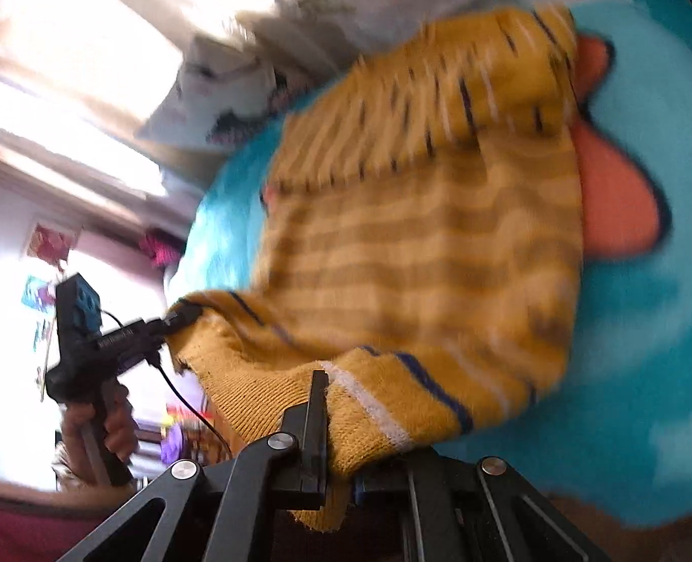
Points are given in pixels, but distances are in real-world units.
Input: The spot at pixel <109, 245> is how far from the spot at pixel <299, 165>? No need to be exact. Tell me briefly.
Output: It comes to 166 centimetres.
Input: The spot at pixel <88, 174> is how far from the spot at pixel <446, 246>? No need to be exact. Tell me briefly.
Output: It comes to 145 centimetres.
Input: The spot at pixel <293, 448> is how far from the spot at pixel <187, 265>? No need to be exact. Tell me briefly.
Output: It comes to 74 centimetres.
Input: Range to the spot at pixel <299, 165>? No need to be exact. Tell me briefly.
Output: It's 37 centimetres away.
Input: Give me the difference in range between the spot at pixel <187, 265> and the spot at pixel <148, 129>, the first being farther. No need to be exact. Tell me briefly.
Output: I'd say 18 centimetres.
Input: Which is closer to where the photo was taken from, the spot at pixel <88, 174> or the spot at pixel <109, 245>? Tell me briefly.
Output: The spot at pixel <88, 174>.
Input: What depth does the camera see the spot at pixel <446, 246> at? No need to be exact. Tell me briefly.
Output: Maybe 19 centimetres.
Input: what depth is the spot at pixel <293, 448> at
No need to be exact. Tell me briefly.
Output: Its depth is about 7 centimetres.
